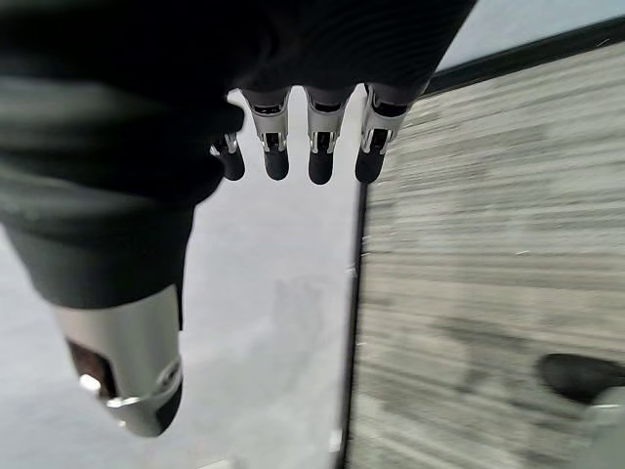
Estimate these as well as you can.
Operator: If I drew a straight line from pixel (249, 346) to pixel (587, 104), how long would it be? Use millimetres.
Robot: The actual distance between pixel (249, 346) and pixel (587, 104) is close to 753 millimetres.
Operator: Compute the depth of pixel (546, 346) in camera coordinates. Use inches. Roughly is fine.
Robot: Seen from the camera, pixel (546, 346) lies at a depth of 21 inches.
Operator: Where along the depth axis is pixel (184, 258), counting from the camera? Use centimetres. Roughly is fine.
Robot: Relative to the camera, pixel (184, 258) sits at a depth of 8 centimetres.
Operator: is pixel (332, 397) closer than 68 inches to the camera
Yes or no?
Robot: yes
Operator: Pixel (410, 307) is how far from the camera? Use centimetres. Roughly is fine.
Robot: From the viewpoint of this photo, pixel (410, 307) is 71 centimetres away.
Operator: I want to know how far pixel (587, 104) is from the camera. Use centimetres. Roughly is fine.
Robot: Along the camera's viewing axis, pixel (587, 104) is 57 centimetres out.
